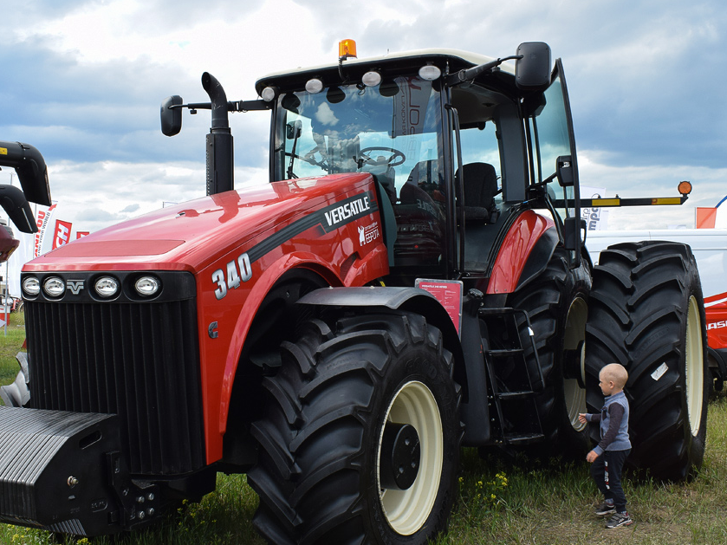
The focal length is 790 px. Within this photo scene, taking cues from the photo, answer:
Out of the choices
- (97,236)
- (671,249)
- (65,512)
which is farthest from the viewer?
(671,249)

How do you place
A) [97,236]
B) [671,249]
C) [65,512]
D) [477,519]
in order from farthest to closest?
1. [671,249]
2. [477,519]
3. [97,236]
4. [65,512]

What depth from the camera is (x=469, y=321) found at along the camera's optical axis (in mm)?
4571

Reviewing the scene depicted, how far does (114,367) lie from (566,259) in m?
3.53

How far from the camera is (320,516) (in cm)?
299

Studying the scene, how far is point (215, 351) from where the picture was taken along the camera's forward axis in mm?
3058

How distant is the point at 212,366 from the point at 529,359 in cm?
235

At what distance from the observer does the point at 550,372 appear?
4.88m

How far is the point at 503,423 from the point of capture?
4.55 metres

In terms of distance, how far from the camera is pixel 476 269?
4913 millimetres

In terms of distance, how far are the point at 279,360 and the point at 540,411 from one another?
6.84ft

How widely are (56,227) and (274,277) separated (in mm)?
17832

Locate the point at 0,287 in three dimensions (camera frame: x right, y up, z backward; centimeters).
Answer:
(-1011, -41, -2150)

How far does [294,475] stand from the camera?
3.00 metres

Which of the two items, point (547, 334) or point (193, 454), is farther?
point (547, 334)

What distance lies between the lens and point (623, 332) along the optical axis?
4.99 meters

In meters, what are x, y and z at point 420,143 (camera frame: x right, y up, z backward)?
(0.33, 0.75, -4.60)

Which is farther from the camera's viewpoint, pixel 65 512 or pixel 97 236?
pixel 97 236

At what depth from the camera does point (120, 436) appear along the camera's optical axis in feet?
9.88

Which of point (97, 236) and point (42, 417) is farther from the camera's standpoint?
point (97, 236)

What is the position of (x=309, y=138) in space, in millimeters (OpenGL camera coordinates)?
(-331, 825, -4814)

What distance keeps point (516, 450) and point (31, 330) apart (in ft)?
10.2

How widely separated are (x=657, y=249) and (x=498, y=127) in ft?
4.55
